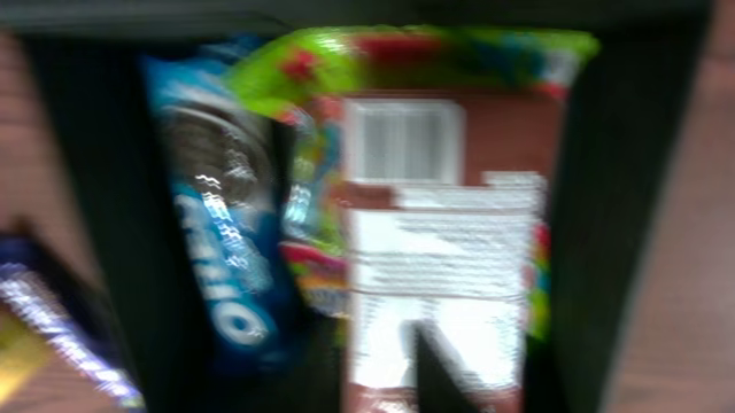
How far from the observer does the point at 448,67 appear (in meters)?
0.145

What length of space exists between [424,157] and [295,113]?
64 mm

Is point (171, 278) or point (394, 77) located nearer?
point (394, 77)

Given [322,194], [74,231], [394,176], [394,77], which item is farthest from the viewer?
[74,231]

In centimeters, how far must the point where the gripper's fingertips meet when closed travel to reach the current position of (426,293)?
4.6

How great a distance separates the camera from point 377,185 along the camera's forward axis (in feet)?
0.426

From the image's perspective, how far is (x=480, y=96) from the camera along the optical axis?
125 millimetres

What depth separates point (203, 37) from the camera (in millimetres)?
129

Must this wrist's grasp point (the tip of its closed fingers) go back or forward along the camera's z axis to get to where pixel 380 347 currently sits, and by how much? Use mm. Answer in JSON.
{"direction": "forward", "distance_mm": 45}

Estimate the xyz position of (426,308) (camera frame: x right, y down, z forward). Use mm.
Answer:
(21, 37, 137)

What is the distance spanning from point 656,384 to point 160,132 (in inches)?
12.43

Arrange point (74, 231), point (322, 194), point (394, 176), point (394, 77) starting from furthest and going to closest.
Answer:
point (74, 231) > point (322, 194) > point (394, 77) > point (394, 176)

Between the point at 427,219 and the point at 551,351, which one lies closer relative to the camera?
the point at 427,219

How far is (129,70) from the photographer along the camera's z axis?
14.0 cm

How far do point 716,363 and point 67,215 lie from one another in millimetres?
399

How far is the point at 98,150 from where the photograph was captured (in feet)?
0.431

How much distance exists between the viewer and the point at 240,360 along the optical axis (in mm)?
197

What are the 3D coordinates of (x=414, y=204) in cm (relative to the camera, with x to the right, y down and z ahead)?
(1.5, -0.1, 13.0)

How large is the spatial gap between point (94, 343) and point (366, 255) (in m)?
0.206

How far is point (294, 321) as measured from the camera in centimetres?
20.0

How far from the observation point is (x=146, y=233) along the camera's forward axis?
0.507 feet

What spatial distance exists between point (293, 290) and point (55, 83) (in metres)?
0.128

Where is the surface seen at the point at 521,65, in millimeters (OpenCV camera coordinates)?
(58, -54, 142)

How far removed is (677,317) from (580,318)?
10.8 cm

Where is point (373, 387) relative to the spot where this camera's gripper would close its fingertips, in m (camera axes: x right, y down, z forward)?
(0.002, 0.036, 0.049)

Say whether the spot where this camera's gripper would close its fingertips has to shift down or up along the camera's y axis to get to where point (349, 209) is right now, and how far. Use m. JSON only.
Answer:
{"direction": "up", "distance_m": 0.033}

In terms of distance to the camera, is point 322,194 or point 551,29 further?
point 322,194
